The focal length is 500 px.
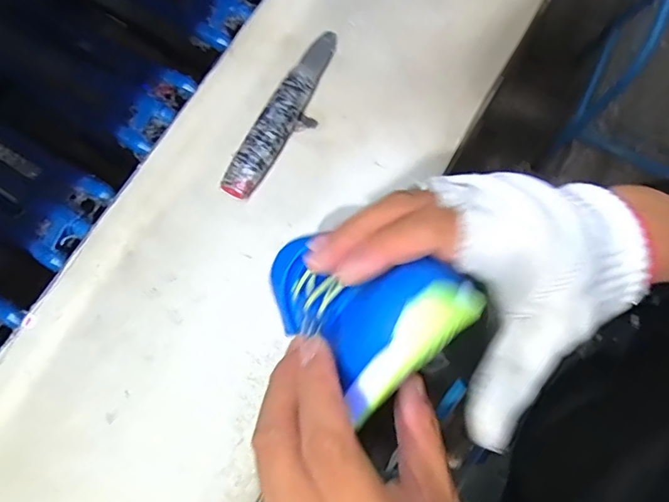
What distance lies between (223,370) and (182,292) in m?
0.070

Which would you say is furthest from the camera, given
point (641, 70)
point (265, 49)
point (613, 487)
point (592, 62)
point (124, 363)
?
point (592, 62)

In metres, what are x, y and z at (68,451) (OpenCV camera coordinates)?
(-0.197, 0.148, 0.372)

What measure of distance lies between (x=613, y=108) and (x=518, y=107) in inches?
8.20

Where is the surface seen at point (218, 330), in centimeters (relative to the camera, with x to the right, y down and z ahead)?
(-9.1, 6.3, 39.6)

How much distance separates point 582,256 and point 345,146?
23.8cm

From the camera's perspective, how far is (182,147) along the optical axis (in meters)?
0.423

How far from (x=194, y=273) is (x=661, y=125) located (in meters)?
1.199

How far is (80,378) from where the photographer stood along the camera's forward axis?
1.259 ft

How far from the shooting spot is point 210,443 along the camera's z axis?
376 millimetres

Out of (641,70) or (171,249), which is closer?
(171,249)

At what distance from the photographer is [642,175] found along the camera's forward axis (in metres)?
1.101

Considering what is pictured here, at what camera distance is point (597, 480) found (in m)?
0.310

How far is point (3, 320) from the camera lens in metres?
0.461

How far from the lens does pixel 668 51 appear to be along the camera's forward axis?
109.3 centimetres

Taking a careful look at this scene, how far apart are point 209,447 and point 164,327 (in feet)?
0.321

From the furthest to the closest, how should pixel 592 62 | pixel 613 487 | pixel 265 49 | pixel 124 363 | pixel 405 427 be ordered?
pixel 592 62 → pixel 265 49 → pixel 124 363 → pixel 613 487 → pixel 405 427

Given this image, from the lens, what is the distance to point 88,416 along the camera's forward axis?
377mm

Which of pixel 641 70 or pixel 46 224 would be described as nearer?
pixel 46 224

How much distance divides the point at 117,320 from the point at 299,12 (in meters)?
0.307

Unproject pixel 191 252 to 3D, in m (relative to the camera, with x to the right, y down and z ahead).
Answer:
(-0.116, 0.001, 0.407)

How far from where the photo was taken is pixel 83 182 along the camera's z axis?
487mm

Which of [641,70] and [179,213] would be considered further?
[641,70]
